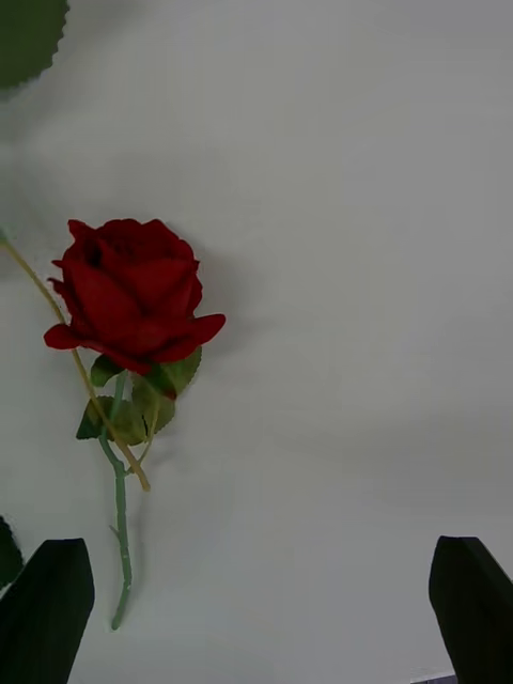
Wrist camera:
Range to the spot at [35, 61]?

20.4cm

Range to the spot at [282, 338]?

25.1cm

Range to the spot at [252, 180]?

22.4cm

Range to the spot at [126, 571]?

29.8cm

Range to the spot at [173, 93]?

21.1cm

Range to the spot at [35, 406]?

26.9cm

